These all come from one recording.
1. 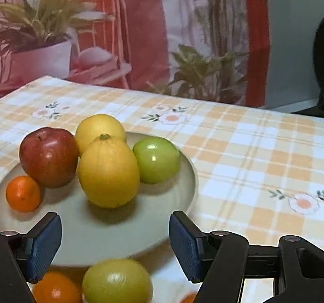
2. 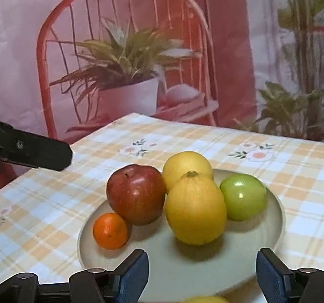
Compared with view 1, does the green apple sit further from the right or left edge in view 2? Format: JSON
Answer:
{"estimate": "left"}
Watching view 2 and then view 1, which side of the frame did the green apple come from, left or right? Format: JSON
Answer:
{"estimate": "right"}
